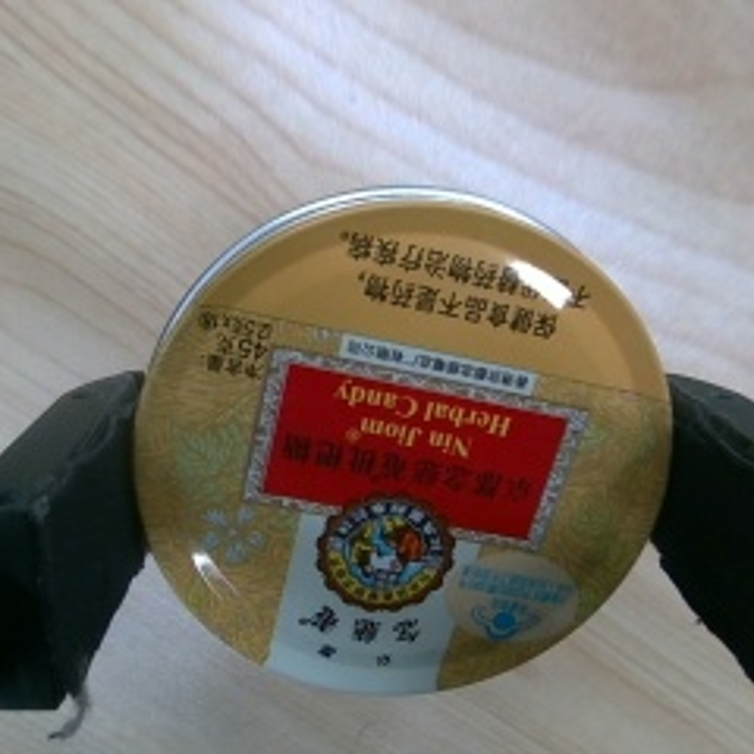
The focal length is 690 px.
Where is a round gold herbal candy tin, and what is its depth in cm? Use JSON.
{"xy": [406, 416], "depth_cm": 7.3}
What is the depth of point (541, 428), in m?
0.075
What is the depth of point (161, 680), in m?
0.160
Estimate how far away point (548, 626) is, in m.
0.083
